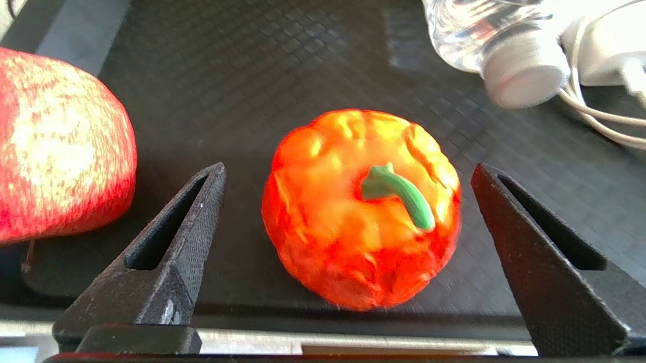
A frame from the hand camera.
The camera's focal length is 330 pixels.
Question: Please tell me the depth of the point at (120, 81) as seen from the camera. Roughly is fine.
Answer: Somewhere near 203mm.

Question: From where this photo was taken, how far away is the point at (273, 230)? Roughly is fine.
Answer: That's 124mm.

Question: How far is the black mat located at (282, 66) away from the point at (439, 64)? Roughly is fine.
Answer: Somewhere around 98mm.

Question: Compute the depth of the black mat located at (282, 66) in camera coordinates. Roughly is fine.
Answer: I'd say 205mm.

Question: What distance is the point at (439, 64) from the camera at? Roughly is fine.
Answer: 204mm, roughly.

